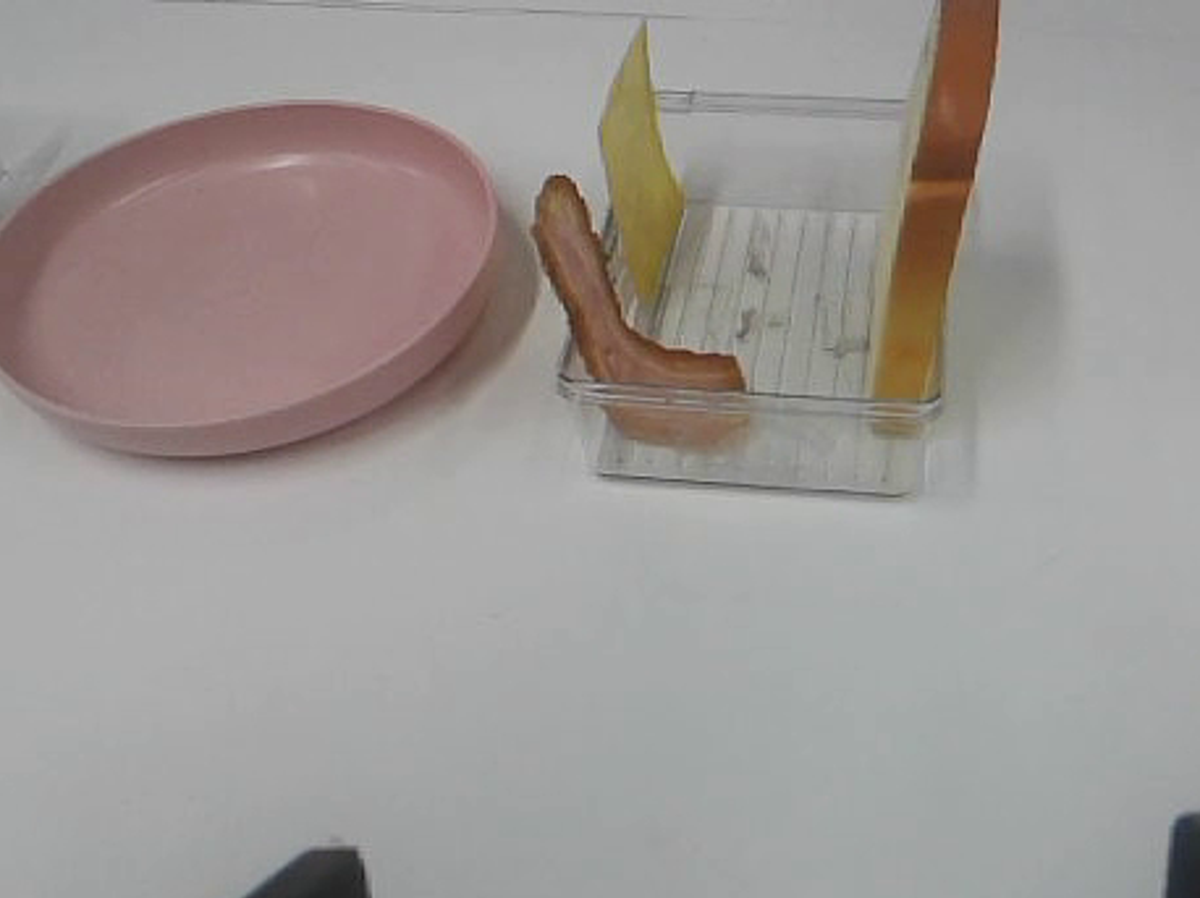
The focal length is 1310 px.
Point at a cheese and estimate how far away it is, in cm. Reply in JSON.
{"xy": [920, 223], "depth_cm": 41.9}
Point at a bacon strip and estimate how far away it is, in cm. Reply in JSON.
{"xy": [619, 354], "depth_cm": 46.0}
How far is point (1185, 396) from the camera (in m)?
0.50
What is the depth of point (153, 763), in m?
0.40
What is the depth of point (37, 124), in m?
0.64
